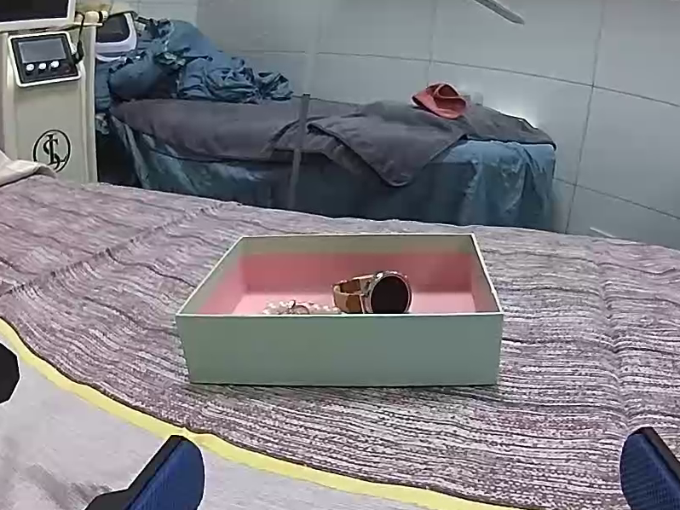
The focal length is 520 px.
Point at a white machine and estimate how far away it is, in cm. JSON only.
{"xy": [32, 79], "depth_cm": 113.1}
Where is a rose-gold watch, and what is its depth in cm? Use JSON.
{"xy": [373, 291], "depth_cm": 37.8}
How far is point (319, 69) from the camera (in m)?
2.03
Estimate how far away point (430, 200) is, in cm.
104.7
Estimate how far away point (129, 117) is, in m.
1.67
